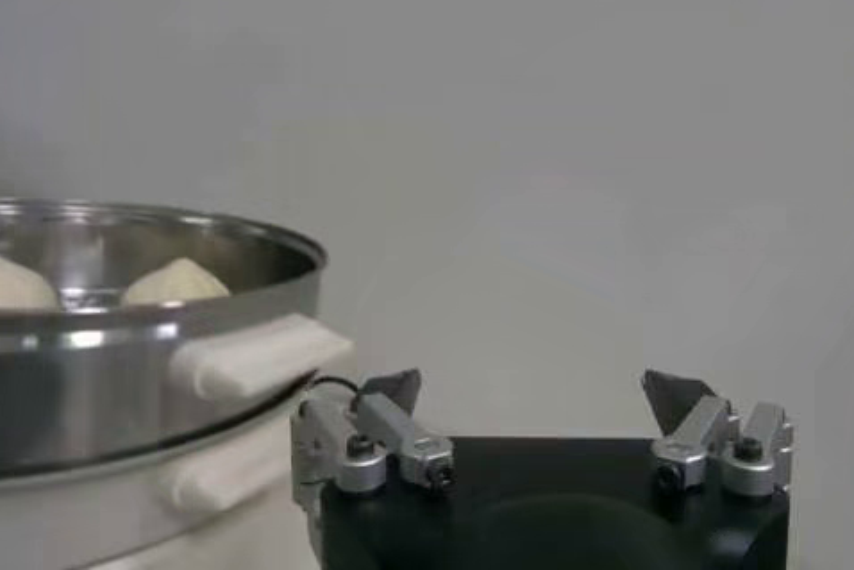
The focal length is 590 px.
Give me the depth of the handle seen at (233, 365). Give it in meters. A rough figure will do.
About 0.27 m.
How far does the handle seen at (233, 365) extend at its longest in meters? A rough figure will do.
About 0.09 m.
